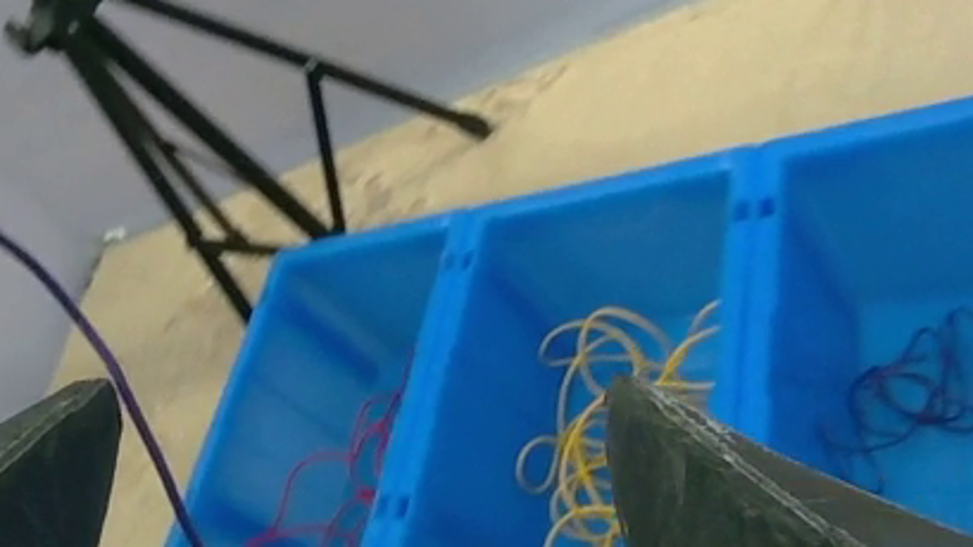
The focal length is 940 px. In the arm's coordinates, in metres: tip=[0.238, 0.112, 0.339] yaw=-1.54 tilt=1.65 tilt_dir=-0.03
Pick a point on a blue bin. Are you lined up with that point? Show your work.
Blue bin: pixel (924, 212)
Spot straight below the gripper: below the image
Offset right in the image ≈ 0.105 m
Offset up in the image ≈ 0.209 m
Image right, in the arm's axes = (cos(yaw), sin(yaw)) = (cos(-1.54), sin(-1.54)) = (0.031, -1.000)
Image up, in the arm's axes = (-sin(yaw), cos(yaw)) = (1.000, 0.031)
Move = offset right × image right + offset up × image up = 0.105 × (0.031, -1.000) + 0.209 × (1.000, 0.031) = (0.212, -0.099) m
New position = tip + move = (0.238, 0.112) + (0.212, -0.099) = (0.450, 0.013) m
Distance to move = √(0.212² + (-0.099)²) = 0.234 m
Lined up (within 0.02 m)? 0.234 ≥ 0.02, so no
